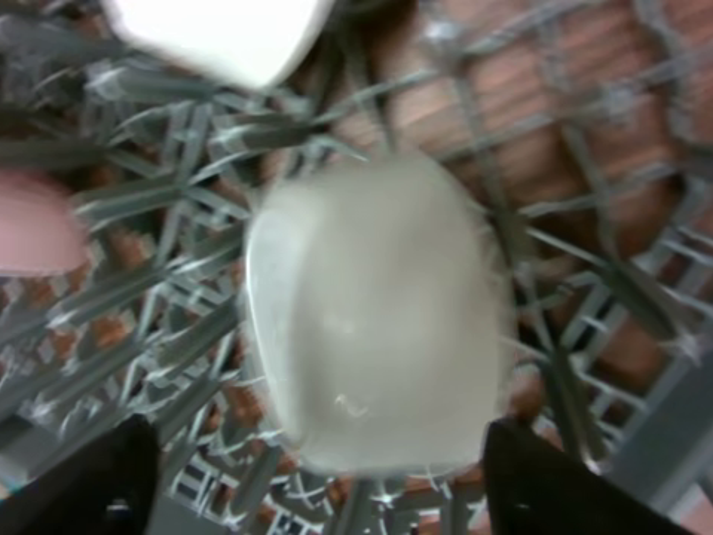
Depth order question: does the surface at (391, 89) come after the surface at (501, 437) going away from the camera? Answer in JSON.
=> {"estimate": true}
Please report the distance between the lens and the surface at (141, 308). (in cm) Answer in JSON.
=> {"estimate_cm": 29.3}
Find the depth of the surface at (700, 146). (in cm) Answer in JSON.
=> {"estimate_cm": 21.2}
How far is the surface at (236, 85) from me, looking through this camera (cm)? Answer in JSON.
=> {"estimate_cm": 24.2}
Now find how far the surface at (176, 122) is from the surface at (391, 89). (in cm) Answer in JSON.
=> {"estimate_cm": 11.7}
